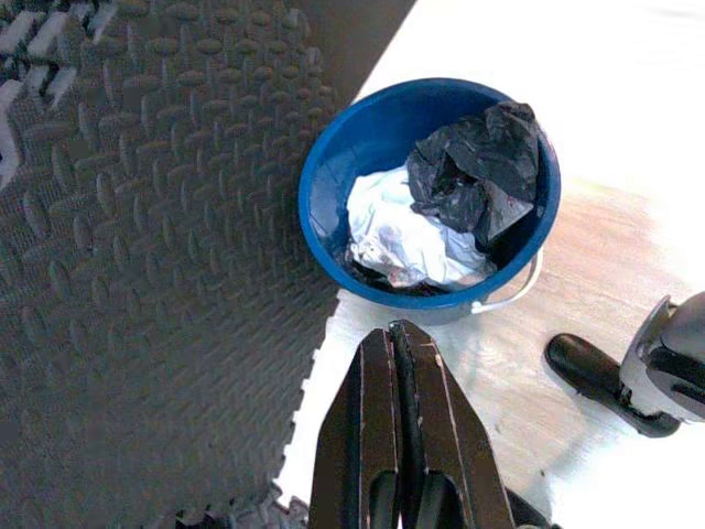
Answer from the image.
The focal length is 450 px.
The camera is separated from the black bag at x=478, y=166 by 581 millimeters.
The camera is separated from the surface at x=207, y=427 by 501 millimeters.
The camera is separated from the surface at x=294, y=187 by 573 millimeters.
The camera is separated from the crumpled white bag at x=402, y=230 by 621 millimeters.
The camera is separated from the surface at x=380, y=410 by 78 millimeters.
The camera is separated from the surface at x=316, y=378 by 739 millimeters.
